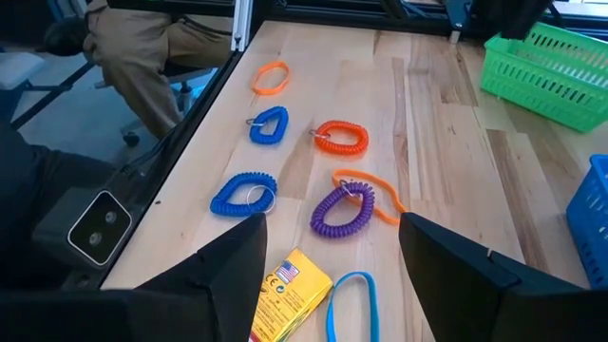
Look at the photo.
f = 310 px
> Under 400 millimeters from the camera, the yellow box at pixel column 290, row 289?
yes
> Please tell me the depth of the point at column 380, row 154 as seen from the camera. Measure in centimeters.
Roughly 31.5 centimeters.
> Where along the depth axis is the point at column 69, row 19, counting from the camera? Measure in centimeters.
Looks like 101.3 centimeters.
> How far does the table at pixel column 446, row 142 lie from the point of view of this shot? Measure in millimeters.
328 millimeters from the camera.
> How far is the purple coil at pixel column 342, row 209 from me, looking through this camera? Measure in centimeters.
Somewhere near 26.9 centimeters.
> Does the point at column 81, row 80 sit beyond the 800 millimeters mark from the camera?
yes
